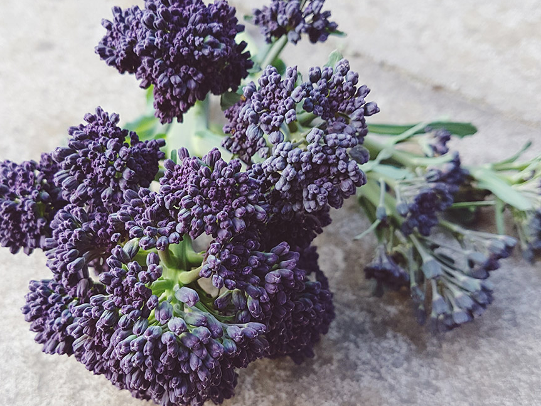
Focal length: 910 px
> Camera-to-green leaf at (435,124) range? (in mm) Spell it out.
Three hundred fifty millimetres
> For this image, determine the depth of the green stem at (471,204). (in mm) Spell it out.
Three hundred thirty-eight millimetres
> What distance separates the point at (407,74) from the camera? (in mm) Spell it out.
Four hundred twenty-one millimetres
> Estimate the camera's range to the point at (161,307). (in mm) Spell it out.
Two hundred seventy-two millimetres
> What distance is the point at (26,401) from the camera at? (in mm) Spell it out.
Three hundred fifteen millimetres
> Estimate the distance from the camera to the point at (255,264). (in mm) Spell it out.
Two hundred seventy-two millimetres
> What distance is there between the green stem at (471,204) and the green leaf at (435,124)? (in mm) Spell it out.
Thirty-four millimetres
